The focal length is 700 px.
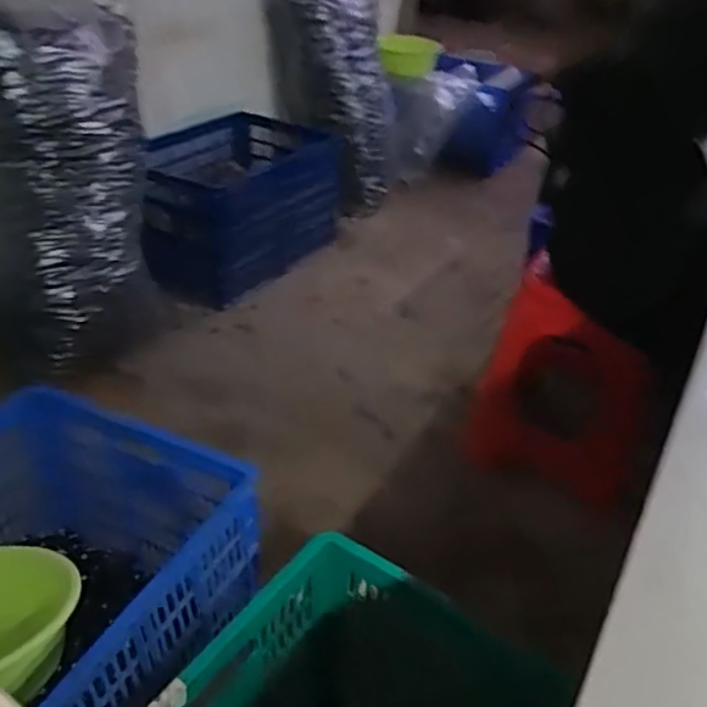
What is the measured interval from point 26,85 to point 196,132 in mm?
763

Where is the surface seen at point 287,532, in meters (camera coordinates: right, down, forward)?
(-0.153, 0.412, 1.614)

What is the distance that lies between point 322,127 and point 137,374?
3.751ft

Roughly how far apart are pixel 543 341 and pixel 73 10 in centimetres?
125.3

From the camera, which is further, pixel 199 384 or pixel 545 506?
pixel 199 384

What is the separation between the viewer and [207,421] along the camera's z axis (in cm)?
178.8

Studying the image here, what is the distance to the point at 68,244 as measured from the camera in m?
1.643

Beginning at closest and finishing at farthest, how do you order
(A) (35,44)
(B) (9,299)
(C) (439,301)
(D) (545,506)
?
(D) (545,506)
(A) (35,44)
(B) (9,299)
(C) (439,301)

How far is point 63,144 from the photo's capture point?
1.587 meters

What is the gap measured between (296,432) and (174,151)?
0.999m

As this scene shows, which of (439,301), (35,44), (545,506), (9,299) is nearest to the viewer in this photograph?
(545,506)

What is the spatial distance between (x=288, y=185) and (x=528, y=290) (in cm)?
93.3

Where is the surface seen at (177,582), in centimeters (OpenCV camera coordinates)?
(-21.8, 28.3, 86.8)

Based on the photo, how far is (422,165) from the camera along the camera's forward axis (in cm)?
280.7

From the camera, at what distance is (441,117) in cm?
269.0

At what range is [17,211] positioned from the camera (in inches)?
62.10

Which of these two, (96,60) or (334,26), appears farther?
(334,26)

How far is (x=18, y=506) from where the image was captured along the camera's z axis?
3.797ft

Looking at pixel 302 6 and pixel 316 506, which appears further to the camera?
pixel 302 6

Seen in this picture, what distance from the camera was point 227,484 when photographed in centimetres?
105.2

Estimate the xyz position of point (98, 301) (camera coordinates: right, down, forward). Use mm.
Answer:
(-622, -125, 1730)

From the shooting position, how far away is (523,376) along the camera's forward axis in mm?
1534

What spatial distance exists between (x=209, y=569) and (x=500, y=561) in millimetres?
560
